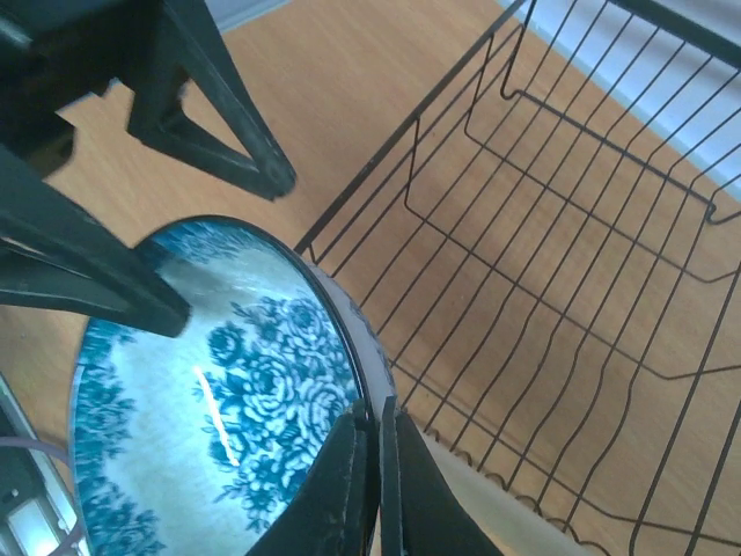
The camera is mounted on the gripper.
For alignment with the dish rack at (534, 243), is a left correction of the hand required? no
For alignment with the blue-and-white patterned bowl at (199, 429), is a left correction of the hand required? yes
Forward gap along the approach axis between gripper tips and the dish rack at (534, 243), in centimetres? 36.5
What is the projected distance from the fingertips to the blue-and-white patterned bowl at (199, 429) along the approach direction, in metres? 0.051
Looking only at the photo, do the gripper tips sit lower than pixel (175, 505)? no
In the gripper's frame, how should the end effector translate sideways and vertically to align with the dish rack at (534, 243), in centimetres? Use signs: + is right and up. 16.8, -10.3
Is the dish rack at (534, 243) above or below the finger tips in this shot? above
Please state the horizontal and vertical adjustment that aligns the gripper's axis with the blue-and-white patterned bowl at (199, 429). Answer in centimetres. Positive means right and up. -6.2, -4.9
